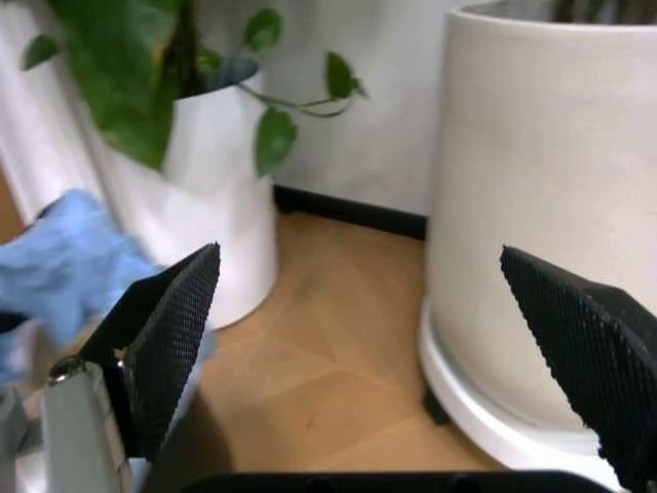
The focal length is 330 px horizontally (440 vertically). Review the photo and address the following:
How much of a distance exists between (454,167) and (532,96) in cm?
12.8

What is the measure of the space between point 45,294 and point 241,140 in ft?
1.43

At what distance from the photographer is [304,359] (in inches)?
28.49

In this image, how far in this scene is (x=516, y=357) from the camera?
0.41 meters

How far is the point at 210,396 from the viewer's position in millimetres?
669

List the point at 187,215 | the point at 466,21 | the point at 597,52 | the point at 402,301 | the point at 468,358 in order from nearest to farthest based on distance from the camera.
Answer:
the point at 597,52
the point at 466,21
the point at 468,358
the point at 187,215
the point at 402,301

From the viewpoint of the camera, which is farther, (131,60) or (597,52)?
(131,60)

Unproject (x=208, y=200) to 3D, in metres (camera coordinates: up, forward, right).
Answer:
(0.072, 0.654, -0.228)

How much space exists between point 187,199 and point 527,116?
55.9 centimetres

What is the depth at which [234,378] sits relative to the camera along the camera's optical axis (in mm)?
698

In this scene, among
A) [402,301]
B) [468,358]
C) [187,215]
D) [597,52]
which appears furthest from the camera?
[402,301]

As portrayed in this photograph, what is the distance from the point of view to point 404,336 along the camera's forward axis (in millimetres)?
749

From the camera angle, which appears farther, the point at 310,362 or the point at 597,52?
the point at 310,362

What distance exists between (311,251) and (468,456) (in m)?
0.58

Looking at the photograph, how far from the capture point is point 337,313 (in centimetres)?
81.3

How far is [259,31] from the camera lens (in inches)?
22.01

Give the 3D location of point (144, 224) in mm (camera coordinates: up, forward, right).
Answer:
(39, 666, -363)

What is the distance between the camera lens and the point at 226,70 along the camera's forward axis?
2.069 feet

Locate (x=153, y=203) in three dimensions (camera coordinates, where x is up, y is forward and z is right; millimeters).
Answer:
(67, 638, -330)

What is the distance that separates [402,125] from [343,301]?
393 millimetres

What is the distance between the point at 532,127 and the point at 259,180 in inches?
21.52

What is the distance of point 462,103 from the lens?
0.40m
